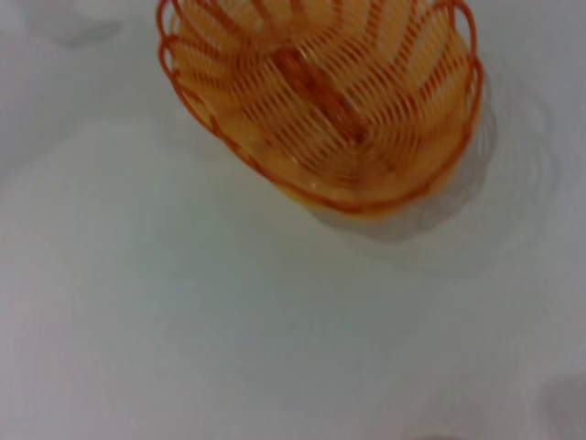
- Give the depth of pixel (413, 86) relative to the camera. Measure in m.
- Roughly 0.284 m from the viewpoint.
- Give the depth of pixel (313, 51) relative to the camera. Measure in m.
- Roughly 0.310 m from the viewpoint.
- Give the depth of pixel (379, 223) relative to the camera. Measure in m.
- Roughly 0.289 m from the viewpoint.
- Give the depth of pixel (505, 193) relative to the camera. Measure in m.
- Roughly 0.285 m from the viewpoint.
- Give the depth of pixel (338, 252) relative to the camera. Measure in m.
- Roughly 0.286 m from the viewpoint.
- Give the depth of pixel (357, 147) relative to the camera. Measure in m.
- Roughly 0.282 m from the viewpoint.
